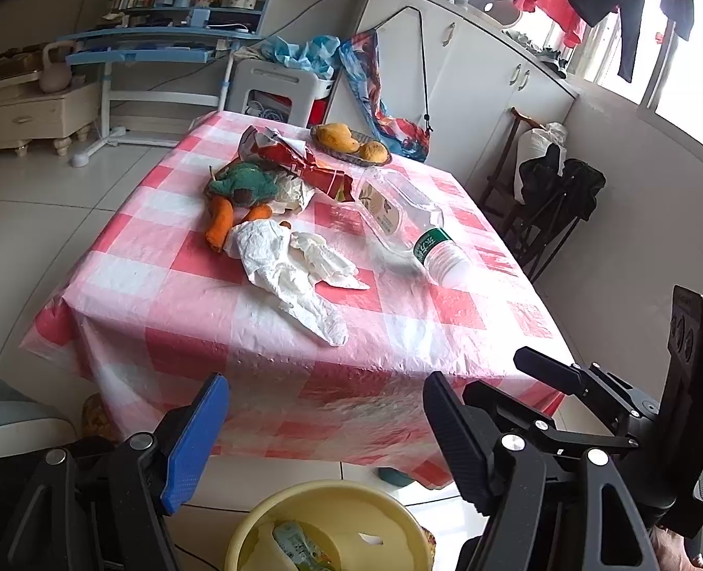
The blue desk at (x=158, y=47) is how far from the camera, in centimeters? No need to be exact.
69 centimeters
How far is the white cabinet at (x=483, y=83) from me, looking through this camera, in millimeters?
1184 millimeters
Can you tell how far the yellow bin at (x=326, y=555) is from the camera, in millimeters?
383 millimeters
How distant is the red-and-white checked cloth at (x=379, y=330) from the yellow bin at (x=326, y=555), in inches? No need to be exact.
17 inches
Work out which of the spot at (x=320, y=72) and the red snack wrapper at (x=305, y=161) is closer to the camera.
the red snack wrapper at (x=305, y=161)
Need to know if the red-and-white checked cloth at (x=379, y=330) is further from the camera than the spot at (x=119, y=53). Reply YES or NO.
NO
